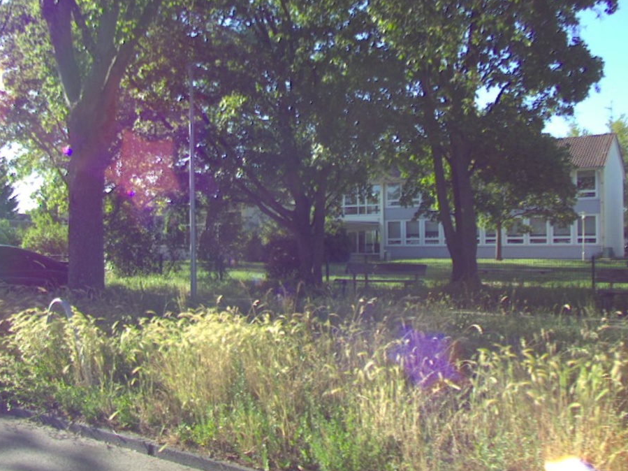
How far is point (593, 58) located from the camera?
1604 cm

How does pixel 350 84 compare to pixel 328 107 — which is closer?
pixel 350 84

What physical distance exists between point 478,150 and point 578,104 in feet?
13.3

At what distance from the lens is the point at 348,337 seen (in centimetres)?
686

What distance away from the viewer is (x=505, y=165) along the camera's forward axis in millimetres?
16108

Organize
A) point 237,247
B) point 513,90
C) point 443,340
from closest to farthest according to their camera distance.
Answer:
point 443,340 < point 513,90 < point 237,247

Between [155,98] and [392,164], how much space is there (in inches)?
318

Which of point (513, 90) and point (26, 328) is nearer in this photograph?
point (26, 328)

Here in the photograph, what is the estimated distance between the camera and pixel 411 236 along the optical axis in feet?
245

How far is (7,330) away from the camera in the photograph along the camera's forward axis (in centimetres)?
727

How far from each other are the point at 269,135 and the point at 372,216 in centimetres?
4973

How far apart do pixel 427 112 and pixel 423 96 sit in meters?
0.42

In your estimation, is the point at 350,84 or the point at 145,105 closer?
the point at 350,84

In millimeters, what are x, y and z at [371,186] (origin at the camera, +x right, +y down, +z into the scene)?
(1469, -1280, 19332)

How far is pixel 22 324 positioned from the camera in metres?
6.76

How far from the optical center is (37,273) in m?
11.8

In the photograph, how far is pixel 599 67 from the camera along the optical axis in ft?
53.0

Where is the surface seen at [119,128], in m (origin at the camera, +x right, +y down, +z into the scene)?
(-3.01, -1.63, 10.52)

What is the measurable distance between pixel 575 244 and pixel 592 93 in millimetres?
46620

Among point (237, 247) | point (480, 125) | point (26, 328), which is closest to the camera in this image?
point (26, 328)

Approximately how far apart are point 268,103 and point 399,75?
5431 mm

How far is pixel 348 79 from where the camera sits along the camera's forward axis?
1371 cm

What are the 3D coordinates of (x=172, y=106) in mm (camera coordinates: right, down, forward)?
(-3463, -3086, 16823)
